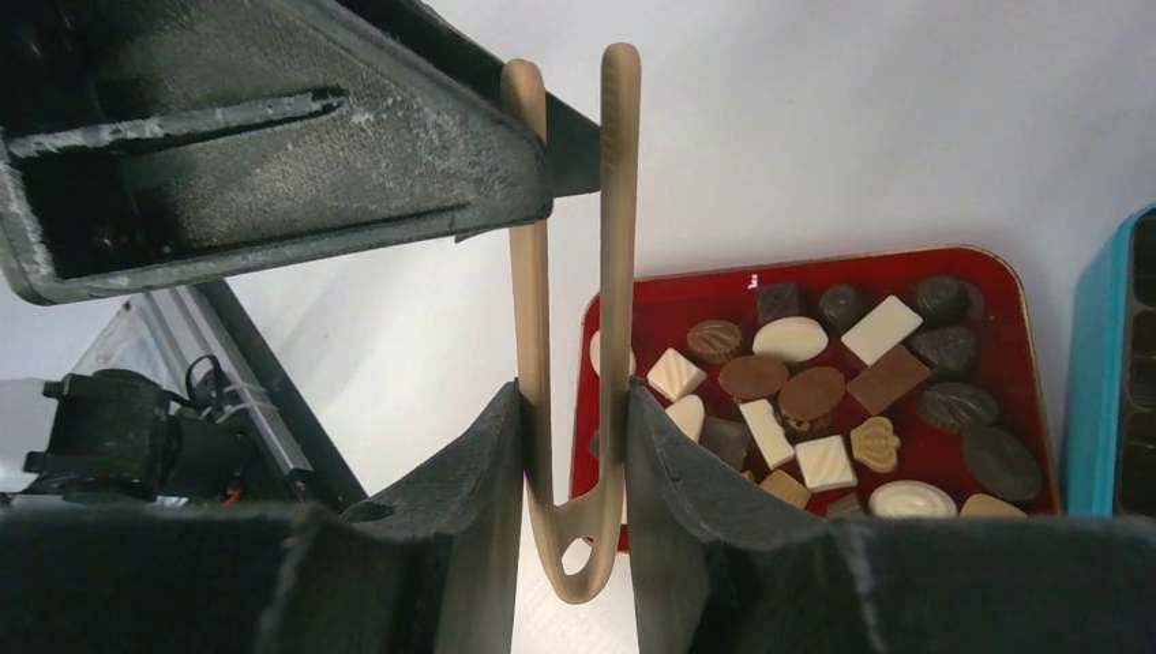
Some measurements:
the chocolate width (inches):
1
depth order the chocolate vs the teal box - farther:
chocolate
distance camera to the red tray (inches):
11
